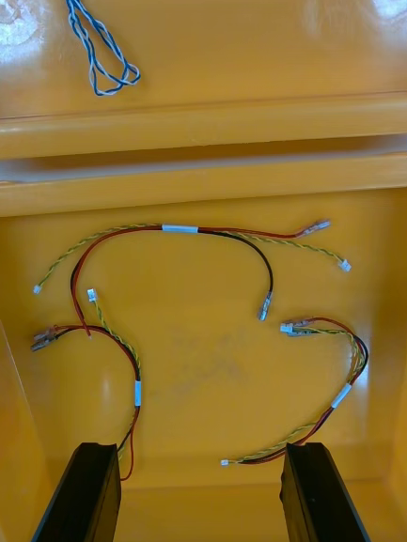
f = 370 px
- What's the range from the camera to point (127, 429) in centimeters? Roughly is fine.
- Around 31 centimeters.
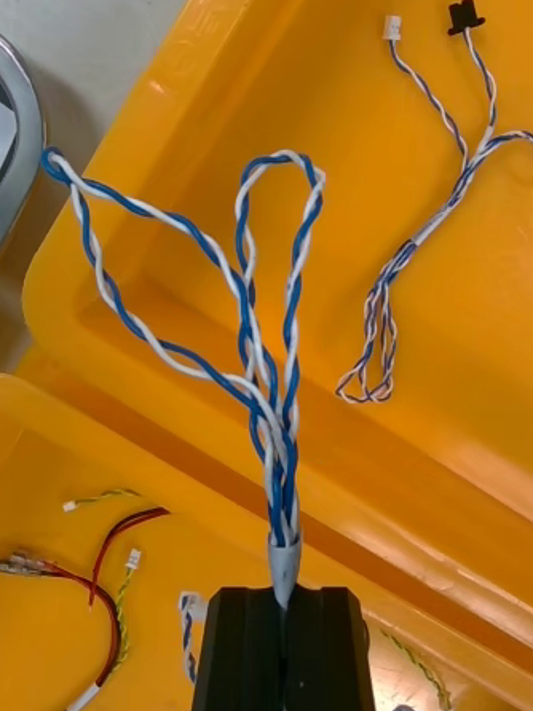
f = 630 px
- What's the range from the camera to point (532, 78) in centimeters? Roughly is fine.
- Around 22 centimeters.
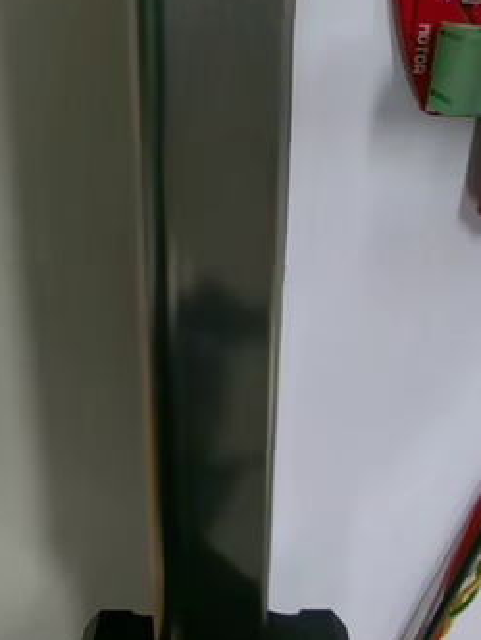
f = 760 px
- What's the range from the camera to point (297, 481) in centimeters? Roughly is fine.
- Around 13 centimeters.
